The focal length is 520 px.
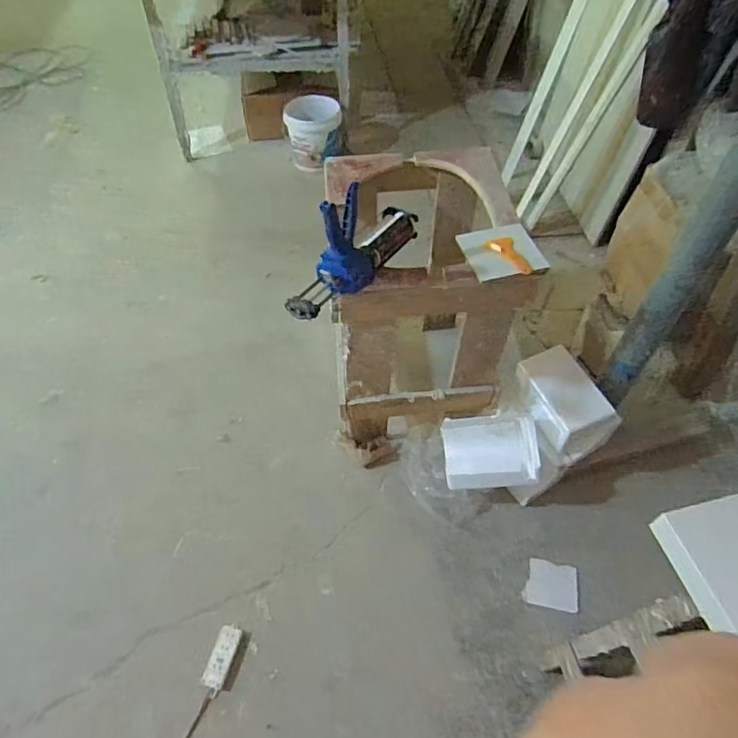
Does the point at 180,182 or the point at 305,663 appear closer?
the point at 305,663

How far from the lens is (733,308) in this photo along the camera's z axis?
4.523 feet

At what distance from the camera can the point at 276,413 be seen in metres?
1.689

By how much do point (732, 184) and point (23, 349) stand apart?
2.064 meters

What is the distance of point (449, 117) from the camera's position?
2513mm

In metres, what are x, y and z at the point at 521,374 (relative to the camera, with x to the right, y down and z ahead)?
(0.405, 0.014, 1.371)

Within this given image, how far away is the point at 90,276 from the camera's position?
6.614ft

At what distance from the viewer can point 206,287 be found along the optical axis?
200.9 cm

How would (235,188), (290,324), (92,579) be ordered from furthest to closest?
(235,188)
(290,324)
(92,579)

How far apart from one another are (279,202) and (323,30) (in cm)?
81.0

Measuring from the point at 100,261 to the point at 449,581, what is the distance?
1772mm

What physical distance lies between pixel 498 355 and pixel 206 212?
1.594 metres

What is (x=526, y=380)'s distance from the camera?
1.353 meters

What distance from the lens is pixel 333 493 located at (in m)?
1.470

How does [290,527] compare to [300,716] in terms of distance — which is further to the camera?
[290,527]

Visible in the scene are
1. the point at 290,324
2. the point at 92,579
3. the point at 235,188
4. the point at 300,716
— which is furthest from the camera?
the point at 235,188

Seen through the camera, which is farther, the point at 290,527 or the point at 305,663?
the point at 290,527

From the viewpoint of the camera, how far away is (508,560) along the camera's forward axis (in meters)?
1.342

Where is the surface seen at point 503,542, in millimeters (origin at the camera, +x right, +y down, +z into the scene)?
(357, 460, 1365)

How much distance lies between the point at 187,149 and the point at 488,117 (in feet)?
4.669

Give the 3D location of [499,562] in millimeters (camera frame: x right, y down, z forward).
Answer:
(341, 503, 1345)

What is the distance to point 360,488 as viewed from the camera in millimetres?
1478

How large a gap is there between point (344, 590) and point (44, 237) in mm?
1859
